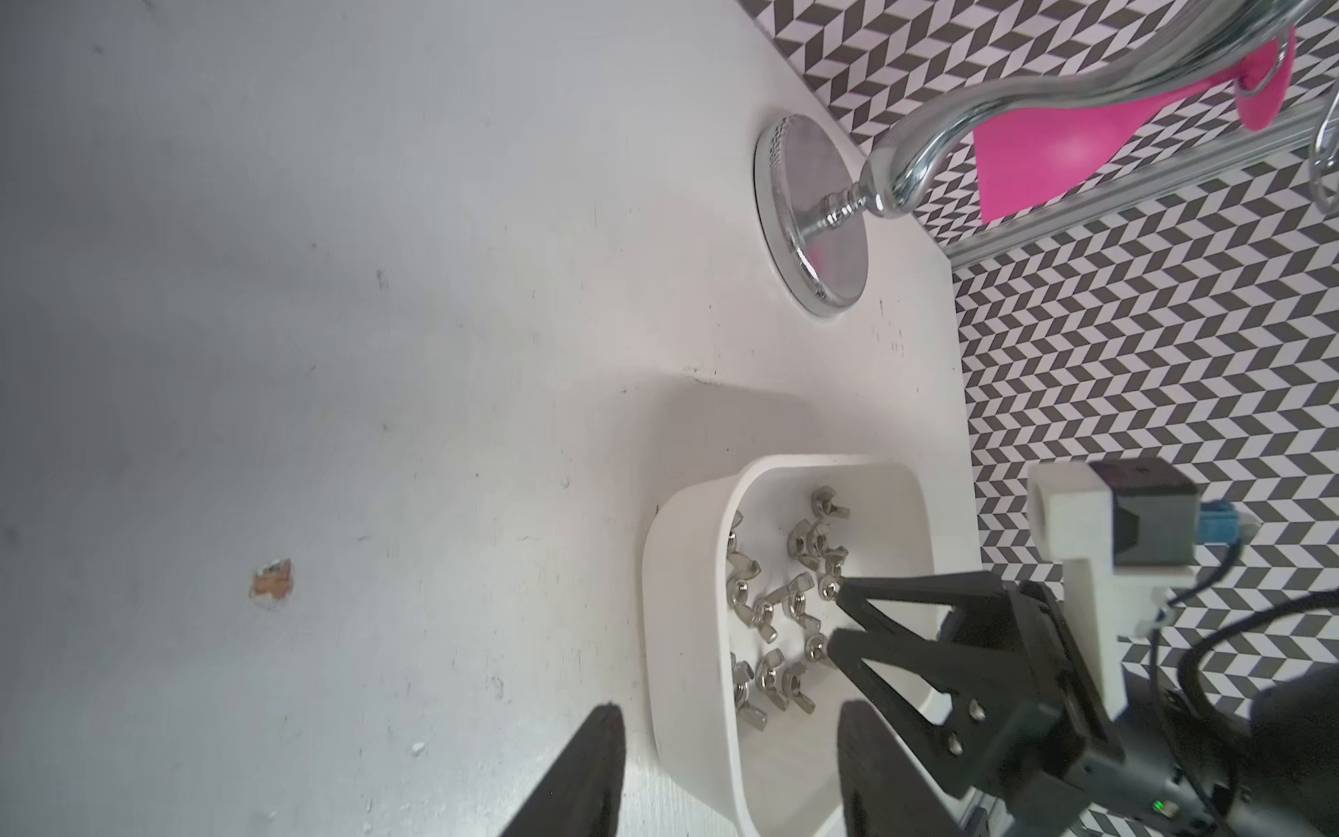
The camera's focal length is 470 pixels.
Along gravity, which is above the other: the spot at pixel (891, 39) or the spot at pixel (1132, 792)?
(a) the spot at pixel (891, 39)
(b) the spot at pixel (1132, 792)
b
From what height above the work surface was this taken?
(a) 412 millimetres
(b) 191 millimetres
b
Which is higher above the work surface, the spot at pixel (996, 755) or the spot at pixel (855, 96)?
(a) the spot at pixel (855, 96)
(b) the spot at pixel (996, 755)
b
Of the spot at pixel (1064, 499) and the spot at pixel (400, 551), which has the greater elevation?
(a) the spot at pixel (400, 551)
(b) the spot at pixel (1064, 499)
b
